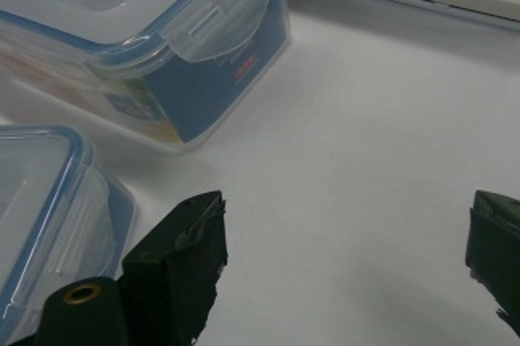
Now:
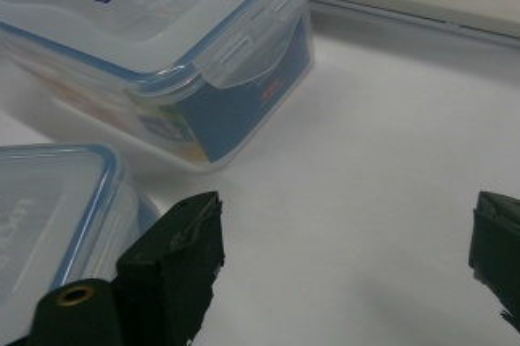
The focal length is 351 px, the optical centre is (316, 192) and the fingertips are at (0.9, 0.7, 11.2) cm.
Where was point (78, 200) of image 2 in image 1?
[40, 186]
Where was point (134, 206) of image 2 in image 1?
[104, 192]
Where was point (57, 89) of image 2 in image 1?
[15, 67]
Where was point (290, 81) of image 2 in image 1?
[266, 58]
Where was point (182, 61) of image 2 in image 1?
[148, 32]
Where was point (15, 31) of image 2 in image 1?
out of view
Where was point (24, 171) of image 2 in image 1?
out of view
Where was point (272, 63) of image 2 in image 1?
[246, 37]
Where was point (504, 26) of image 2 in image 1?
[494, 6]
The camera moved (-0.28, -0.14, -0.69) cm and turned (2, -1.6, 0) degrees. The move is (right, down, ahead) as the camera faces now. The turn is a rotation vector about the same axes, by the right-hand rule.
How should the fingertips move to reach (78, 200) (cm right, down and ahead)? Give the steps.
Match in image 1: (40, 186)
Lens distortion: small
With the camera's turn undone = (40, 186) rotated by (-2, 1.6, 0) degrees = (56, 198)
Shift in x = 56 - 78 = -22 px
Pixels from centre = 56 - 316 = -260 px
Depth = (focal length · move right - pixels from centre · move ahead) / shift = (351 · (-0.28) - (-260) · (-0.69)) / (-22) = (-98.28 - 179.4) / (-22) = -277.68 / (-22) = 12.6 cm
Right of the camera = (x - centre x) · depth / focal length = (78 - 316) · 12.6 / 351 = -8.5 cm
Down from the camera = (y - centre y) · depth / focal length = (200 - 192) · 12.6 / 351 = 0.3 cm
Offset = (right, down, depth) - fingertips = (-8.5, 0.3, 12.6) - (0.9, 0.7, 11.2) = (-9.4, -0.4, 1.4) cm
Is that point where the fingertips would close? no
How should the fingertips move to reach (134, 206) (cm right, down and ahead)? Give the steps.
Match in image 1: (104, 192)
Lens distortion: small
With the camera's turn undone = (104, 192) rotated by (-2, 1.6, 0) degrees = (117, 204)
Shift in x = 117 - 134 = -17 px
Pixels from centre = 117 - 316 = -199 px
Depth = (focal length · move right - pixels from centre · move ahead) / shift = (351 · (-0.28) - (-199) · (-0.69)) / (-17) = (-98.28 - 137.31) / (-17) = -235.59 / (-17) = 13.9 cm
Right of the camera = (x - centre x) · depth / focal length = (134 - 316) · 13.9 / 351 = -7.2 cm
Down from the camera = (y - centre y) · depth / focal length = (206 - 192) · 13.9 / 351 = 0.6 cm
Offset = (right, down, depth) - fingertips = (-7.2, 0.6, 13.9) - (0.9, 0.7, 11.2) = (-8.1, -0.1, 2.7) cm
Is that point where the fingertips would close? no
